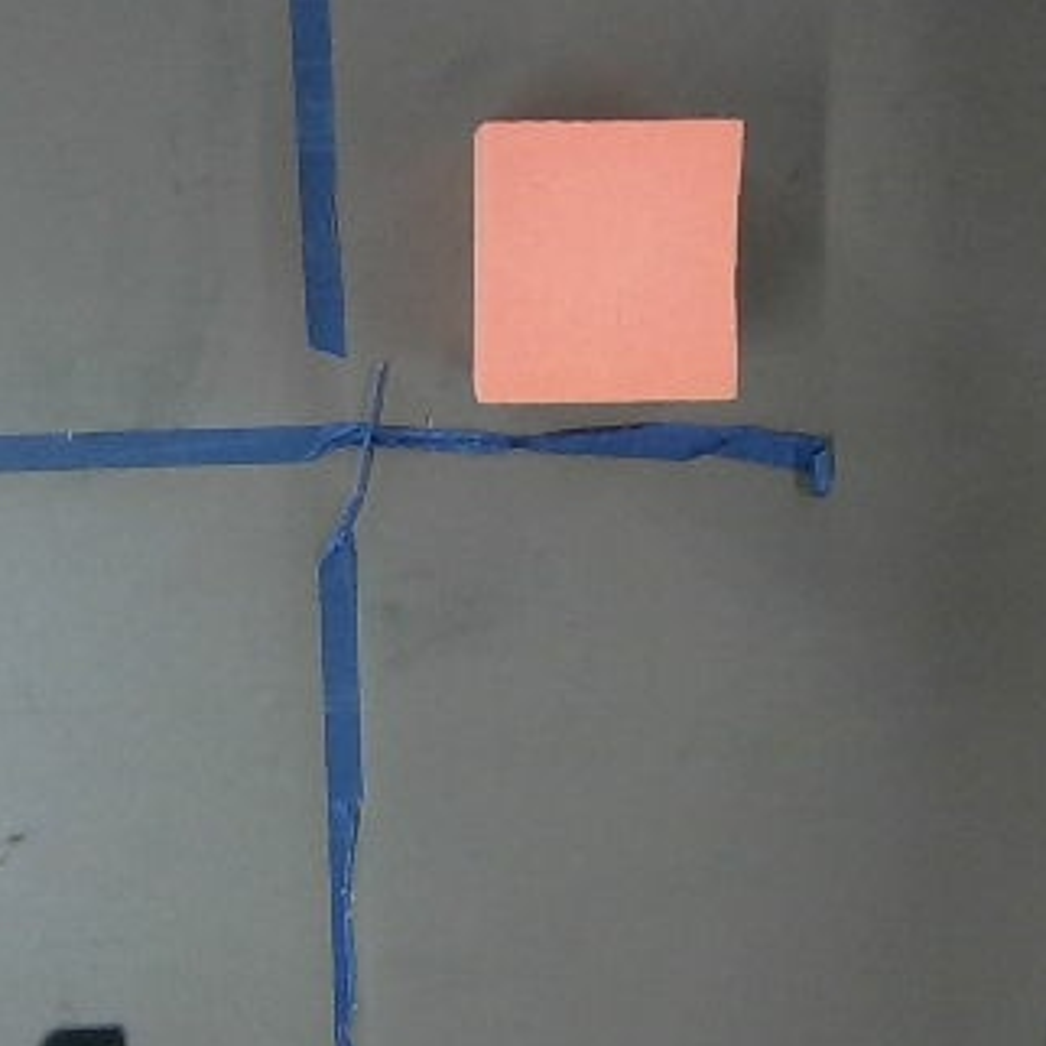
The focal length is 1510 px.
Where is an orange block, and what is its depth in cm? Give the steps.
Location: (602, 216)
Edge pixels: (609, 121), (609, 401)
Apparent size = 401 - 121 = 280 px
True size ≈ 6.1 cm
Distance from the camera = focal length · true size / apparent size = 1510 · 6.1 / 280 = 32.9 cm
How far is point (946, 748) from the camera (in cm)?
42.3
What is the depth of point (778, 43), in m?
0.38
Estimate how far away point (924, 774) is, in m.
0.42
